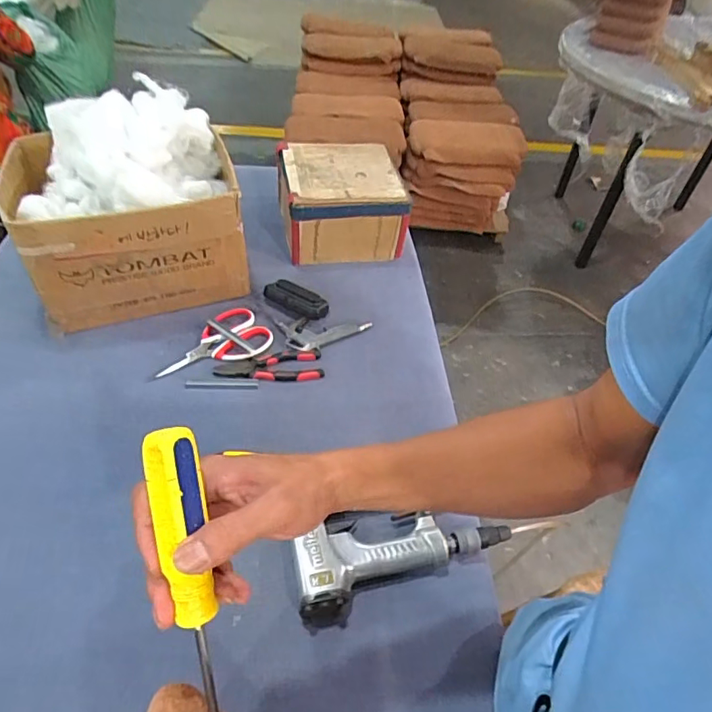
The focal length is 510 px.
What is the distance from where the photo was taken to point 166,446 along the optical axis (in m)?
0.28

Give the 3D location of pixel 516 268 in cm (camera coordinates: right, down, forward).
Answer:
(69.0, -37.6, 220.0)

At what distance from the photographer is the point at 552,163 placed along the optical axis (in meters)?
2.56

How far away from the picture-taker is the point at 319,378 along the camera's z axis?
756mm

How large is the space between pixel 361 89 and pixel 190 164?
1.48 metres

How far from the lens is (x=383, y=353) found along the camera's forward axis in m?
0.80

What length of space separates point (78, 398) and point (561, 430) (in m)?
0.61

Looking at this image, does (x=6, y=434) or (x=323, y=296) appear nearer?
(x=6, y=434)

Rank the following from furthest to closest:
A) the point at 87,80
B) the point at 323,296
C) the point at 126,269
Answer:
the point at 87,80
the point at 323,296
the point at 126,269

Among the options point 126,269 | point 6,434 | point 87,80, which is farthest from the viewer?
point 87,80

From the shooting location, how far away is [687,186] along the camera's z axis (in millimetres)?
2421

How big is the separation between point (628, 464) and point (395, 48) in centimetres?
223.9

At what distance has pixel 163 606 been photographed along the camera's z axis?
0.965 feet

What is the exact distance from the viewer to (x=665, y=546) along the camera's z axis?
272 mm

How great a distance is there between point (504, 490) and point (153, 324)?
24.47 inches

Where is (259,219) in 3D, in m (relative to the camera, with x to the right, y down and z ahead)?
(-0.191, -0.268, 1.006)

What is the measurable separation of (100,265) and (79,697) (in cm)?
51.2

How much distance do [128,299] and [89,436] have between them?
224mm

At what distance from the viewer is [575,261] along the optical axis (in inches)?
86.29

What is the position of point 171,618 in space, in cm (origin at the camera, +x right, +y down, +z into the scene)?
(-10.6, 15.1, 29.4)

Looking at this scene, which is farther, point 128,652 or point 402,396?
point 402,396

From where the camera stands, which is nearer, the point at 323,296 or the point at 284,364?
the point at 284,364

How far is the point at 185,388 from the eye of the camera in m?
0.73
